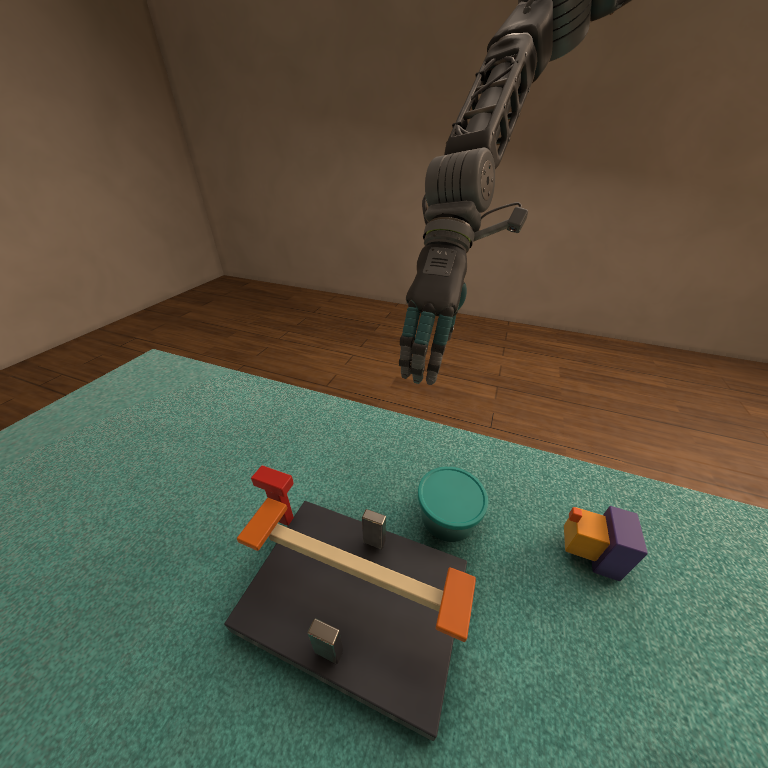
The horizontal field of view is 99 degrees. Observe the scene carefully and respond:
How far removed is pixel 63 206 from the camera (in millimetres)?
2250

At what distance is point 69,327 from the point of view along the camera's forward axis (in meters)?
2.434

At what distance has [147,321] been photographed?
2.722m

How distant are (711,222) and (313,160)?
2.770 meters

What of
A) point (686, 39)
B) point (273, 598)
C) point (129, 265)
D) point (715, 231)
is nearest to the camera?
point (273, 598)

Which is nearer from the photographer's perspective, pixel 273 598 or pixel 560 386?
pixel 273 598

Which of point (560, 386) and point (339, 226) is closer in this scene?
point (560, 386)

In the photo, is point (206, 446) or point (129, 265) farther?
point (129, 265)

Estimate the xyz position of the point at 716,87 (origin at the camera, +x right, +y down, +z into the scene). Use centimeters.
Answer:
(174.2, -155.3, 171.7)

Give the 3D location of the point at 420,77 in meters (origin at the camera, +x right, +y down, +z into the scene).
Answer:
(0.236, -1.980, 2.117)

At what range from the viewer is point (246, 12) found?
2.253 meters

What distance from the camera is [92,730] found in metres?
0.337

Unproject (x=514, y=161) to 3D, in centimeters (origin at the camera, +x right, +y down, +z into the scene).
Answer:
(87.0, -148.3, 218.5)

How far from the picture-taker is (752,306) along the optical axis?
216.3cm

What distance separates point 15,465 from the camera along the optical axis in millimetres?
604

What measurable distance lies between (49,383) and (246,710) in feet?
8.474

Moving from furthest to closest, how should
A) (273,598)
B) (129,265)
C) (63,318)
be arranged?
(129,265) → (63,318) → (273,598)

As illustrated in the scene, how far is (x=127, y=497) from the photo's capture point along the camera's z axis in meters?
0.553

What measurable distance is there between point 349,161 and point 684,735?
3.094 meters

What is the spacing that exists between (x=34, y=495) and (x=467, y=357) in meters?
2.165

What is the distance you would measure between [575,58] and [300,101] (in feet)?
5.963

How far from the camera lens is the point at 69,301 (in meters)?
2.399

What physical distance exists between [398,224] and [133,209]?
215.2 cm
